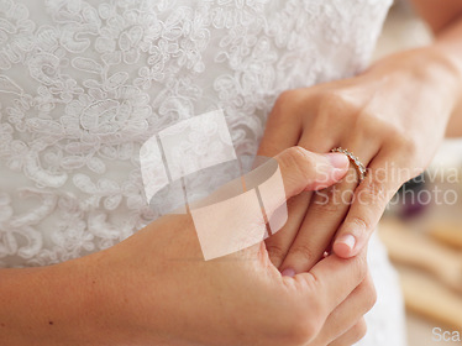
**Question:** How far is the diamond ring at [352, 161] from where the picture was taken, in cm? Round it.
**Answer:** 42 cm or so.

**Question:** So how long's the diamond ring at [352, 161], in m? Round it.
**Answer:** Maybe 0.02 m.

